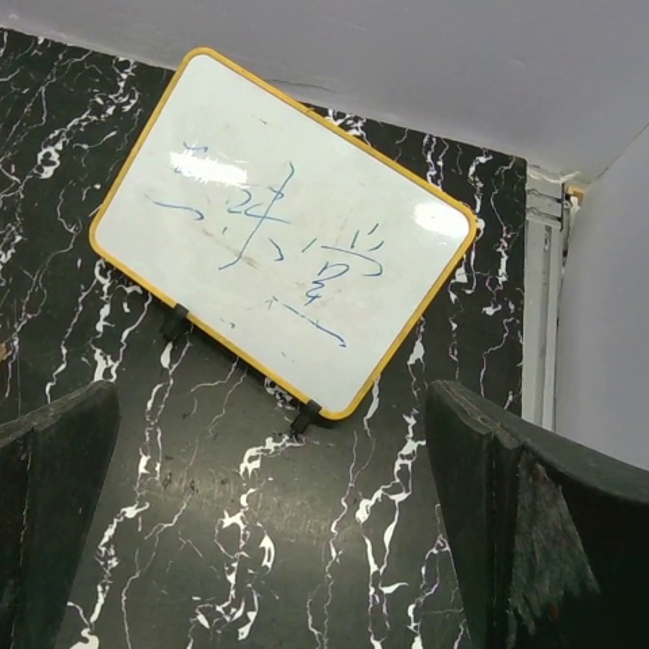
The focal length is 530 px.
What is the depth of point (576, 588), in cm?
7.5
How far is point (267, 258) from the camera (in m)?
0.47
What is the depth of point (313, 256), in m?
0.46
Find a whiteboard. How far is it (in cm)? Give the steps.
Location: (302, 246)
Opposite edges: (134, 148), (414, 323)
Span in pixels = sqrt((414 - 134)**2 + (323 - 148)**2) = 330 px
Actual span ~ 29.8 cm
Depth = focal length * actual span / span in pixels = 530 * 29.8 / 330 = 47.9 cm
